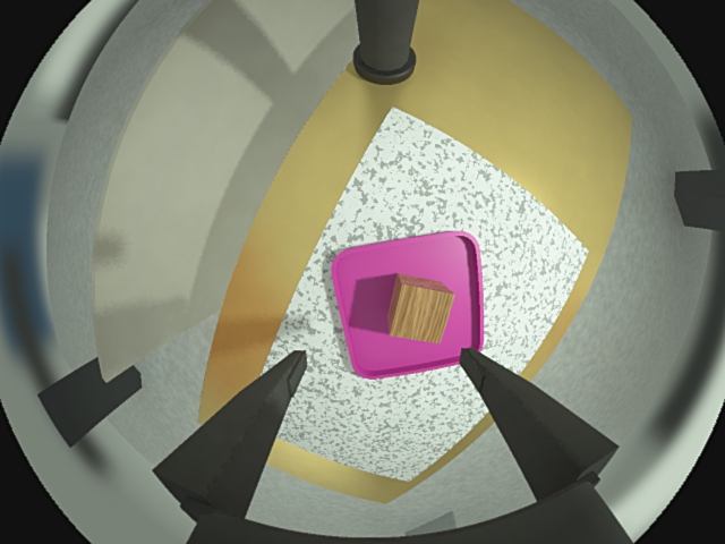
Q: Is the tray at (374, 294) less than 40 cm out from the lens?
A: yes
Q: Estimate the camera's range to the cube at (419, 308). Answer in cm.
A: 25.3
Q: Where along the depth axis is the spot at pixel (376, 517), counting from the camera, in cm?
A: 148.3
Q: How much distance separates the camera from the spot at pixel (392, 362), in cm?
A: 33.5
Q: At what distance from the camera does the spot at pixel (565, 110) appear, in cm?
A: 24.0
